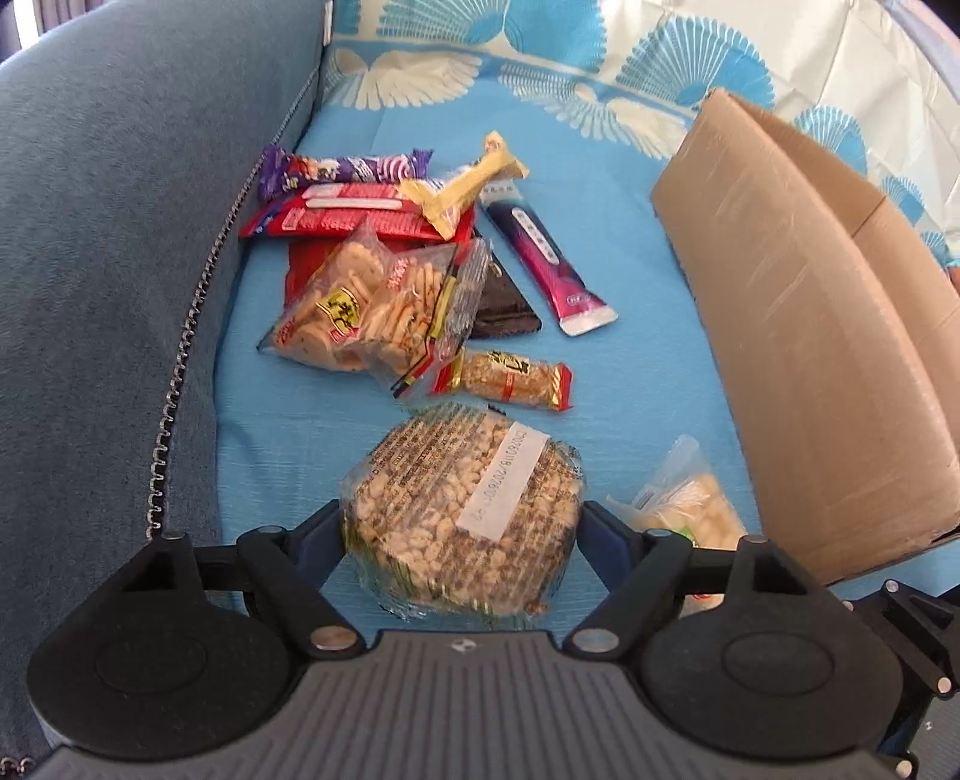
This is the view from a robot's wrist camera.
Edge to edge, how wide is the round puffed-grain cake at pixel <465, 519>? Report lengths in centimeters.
roughly 7.2 centimeters
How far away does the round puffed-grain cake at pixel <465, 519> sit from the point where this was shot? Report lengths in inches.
roughly 5.0 inches
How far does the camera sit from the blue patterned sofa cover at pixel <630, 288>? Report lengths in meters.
roughly 0.283 meters
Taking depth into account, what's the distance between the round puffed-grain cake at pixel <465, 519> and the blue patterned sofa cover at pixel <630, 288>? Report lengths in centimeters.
roughly 22.2 centimeters
